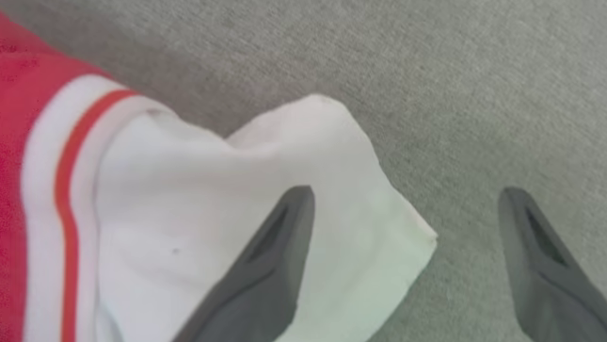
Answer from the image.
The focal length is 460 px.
Which of the spot at pixel (372, 202) and the spot at pixel (504, 95) is at the front, depth-wise?

The spot at pixel (372, 202).

Which of the spot at pixel (382, 307) and the spot at pixel (551, 179) is at the front, depth-wise?

The spot at pixel (382, 307).

Tell me the distance from the camera to the spot at pixel (394, 164).

17.6 centimetres.

What distance separates the spot at pixel (427, 280) from the camera?

17.3 centimetres.

Say the depth of the spot at pixel (421, 178).

17.6 centimetres.

Tell me the distance between the spot at pixel (427, 280) and the spot at pixel (504, 95).

8.3 centimetres.

